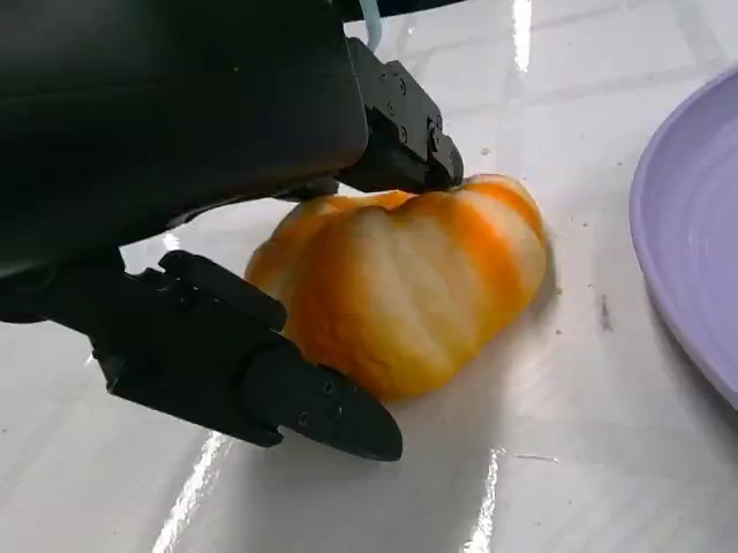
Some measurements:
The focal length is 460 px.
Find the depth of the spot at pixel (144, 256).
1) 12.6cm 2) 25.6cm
2
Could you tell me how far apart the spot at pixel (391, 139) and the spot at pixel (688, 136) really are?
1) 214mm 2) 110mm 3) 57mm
2
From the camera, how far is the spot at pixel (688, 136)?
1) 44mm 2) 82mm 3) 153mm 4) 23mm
3
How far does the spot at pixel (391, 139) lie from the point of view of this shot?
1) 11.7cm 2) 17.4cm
1
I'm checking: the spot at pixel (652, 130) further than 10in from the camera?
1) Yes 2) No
2
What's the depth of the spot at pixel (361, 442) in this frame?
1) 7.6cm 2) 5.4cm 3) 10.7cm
3
